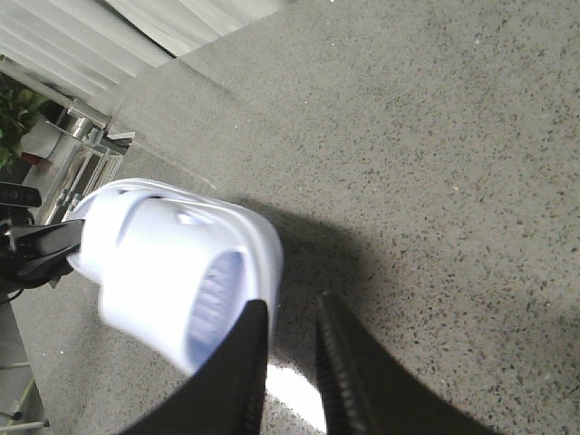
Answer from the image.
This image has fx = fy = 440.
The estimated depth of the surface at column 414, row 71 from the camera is 362 millimeters.
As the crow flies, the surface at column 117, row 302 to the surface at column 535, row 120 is 294 millimeters.
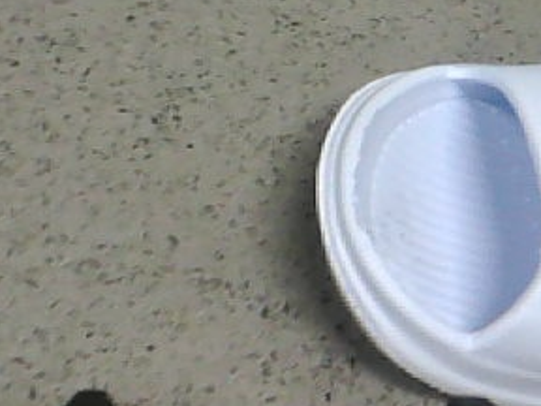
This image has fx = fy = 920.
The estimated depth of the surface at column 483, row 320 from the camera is 210 millimeters.
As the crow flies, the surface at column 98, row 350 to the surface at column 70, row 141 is 56 millimeters.
